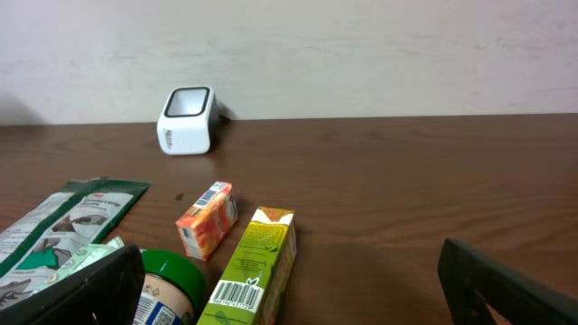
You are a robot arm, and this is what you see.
Can you tell how far point (154, 208) is from the camera?
[1] 38.9 cm
[2] 84.8 cm
[3] 185.1 cm
1
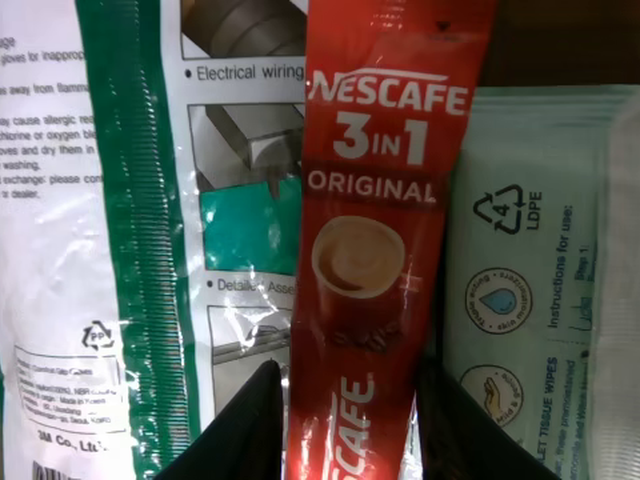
Can you tell how far point (452, 452) is from the camera?
[1] 1.3 cm
[2] 3.7 cm
[3] 2.2 cm
[4] 6.3 cm
4
